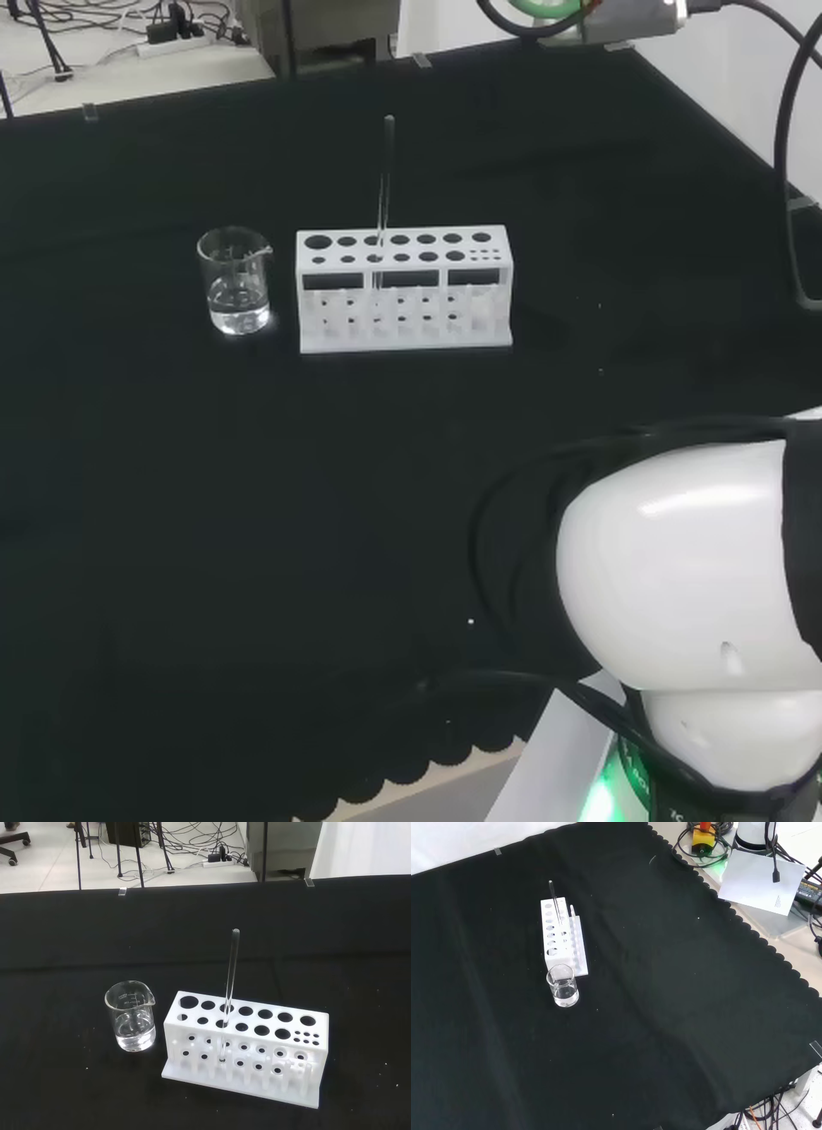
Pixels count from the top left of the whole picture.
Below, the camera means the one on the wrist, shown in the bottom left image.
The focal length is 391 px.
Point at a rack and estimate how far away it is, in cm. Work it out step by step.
Position in the image: (247, 1043)
Endpoints: (165, 1034), (325, 1061)
Span in pixels = √((325 - 165)² + (1061 - 1034)²) = 162 px
True span ≈ 22.7 cm
Distance from the camera = focal length · true span / span in pixels = 391 · 22.7 / 162 = 54.8 cm
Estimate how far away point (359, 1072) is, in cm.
59.4
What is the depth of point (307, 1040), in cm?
53.0
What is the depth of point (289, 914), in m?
0.935
